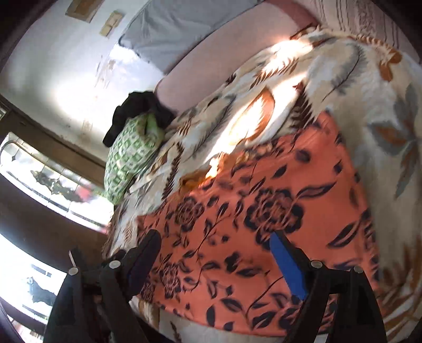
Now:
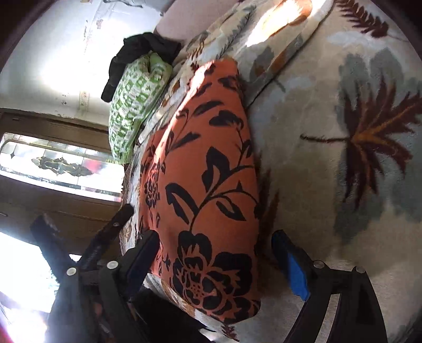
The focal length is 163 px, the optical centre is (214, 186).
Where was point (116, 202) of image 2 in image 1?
[100, 232]
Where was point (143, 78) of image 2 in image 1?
[139, 141]
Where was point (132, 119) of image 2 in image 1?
[126, 171]
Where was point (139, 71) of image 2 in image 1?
[137, 133]
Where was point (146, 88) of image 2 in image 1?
[141, 151]
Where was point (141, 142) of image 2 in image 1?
[131, 192]
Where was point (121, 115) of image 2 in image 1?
[118, 166]
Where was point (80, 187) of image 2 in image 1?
[70, 211]
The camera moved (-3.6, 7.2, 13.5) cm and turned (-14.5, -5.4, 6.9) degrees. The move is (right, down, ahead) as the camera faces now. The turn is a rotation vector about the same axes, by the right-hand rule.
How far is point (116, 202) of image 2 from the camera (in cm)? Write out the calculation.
Same point in image 1: (100, 232)
Lens distortion: too large to triangulate
Depth by eye ≈ 101.0 cm
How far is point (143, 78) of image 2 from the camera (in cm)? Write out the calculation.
Same point in image 1: (139, 141)
Lens distortion: too large to triangulate
Depth by eye ≈ 41.4 cm
